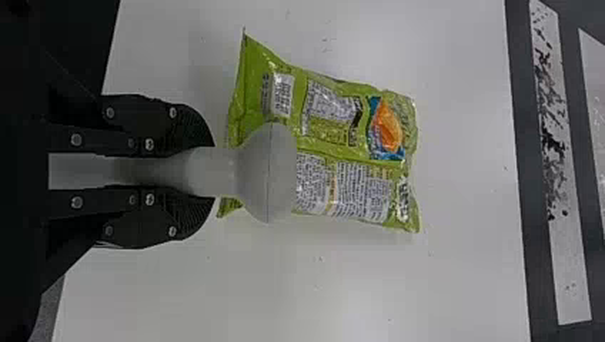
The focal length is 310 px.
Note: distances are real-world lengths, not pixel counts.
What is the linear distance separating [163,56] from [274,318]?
267 millimetres

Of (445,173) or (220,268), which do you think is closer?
(220,268)

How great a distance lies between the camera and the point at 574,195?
2.13m

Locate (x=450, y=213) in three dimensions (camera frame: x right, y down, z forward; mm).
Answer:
(199, 61, 430)

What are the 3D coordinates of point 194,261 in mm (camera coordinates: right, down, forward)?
(-98, 81, 270)

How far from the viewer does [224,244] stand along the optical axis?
28.4 cm

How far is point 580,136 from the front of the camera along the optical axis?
229.6 centimetres

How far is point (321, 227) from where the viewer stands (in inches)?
13.14

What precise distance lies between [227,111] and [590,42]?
3549mm

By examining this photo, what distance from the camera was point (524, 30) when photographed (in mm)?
2137

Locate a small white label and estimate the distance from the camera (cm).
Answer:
(281, 93), 27.3 cm

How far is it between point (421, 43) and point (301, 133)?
28.9cm

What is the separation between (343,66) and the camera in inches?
14.89

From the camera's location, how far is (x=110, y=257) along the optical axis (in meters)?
0.24

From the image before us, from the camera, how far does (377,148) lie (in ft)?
1.06

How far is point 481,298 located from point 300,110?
1.237ft

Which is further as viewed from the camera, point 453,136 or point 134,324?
point 453,136

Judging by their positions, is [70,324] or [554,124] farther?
[554,124]
